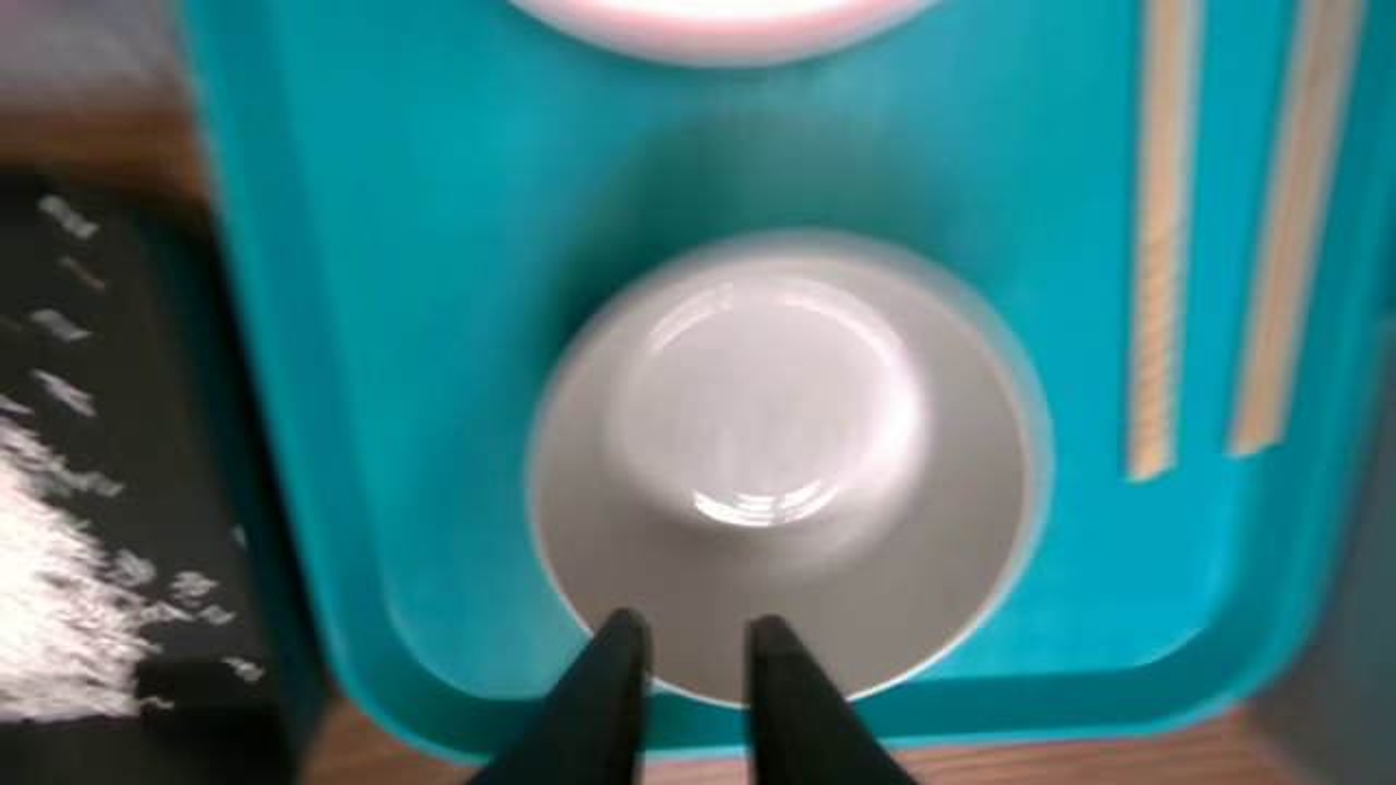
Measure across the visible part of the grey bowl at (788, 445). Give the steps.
True size ≈ 12.7 cm
Edges: (531, 468), (1043, 468)
Size in the image = 1043 - 531 = 512 px
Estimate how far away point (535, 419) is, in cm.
21.0
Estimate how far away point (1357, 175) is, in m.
0.19
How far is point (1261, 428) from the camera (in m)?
0.21
